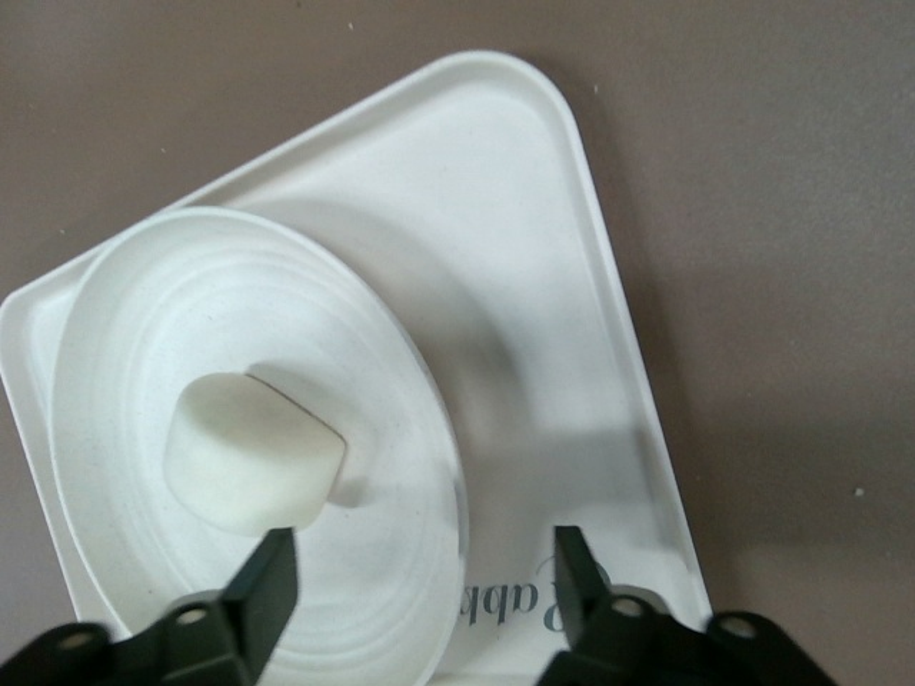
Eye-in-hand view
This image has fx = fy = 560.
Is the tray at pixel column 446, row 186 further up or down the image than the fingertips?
In the image, the tray at pixel column 446, row 186 appears further up.

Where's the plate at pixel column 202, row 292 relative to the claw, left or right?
Hmm, left.

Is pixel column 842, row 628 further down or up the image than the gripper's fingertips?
In the image, pixel column 842, row 628 appears further down.

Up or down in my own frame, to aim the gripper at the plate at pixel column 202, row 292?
Move up.

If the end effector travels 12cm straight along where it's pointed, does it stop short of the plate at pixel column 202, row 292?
No

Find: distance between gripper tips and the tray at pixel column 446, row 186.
I estimate 110mm.

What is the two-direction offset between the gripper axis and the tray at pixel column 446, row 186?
The gripper should go 7mm right and 108mm up.

